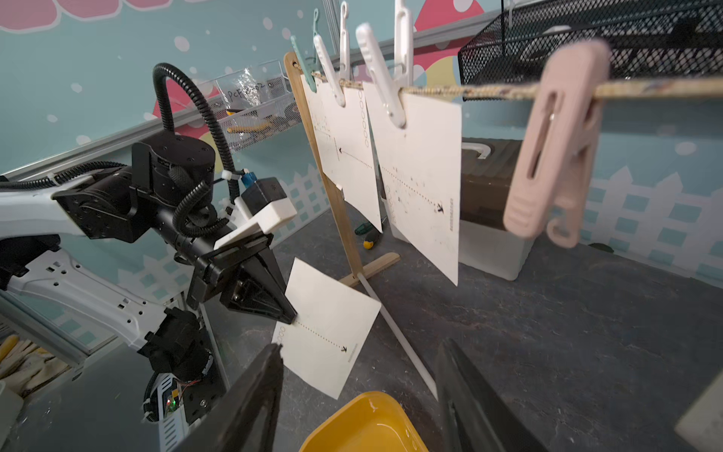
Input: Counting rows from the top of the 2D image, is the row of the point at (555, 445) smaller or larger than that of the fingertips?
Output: larger
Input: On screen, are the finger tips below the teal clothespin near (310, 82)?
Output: yes
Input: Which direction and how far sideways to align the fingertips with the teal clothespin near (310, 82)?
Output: 59mm left
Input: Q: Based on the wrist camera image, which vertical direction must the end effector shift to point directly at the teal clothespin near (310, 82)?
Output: up
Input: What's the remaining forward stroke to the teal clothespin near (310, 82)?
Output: 285mm
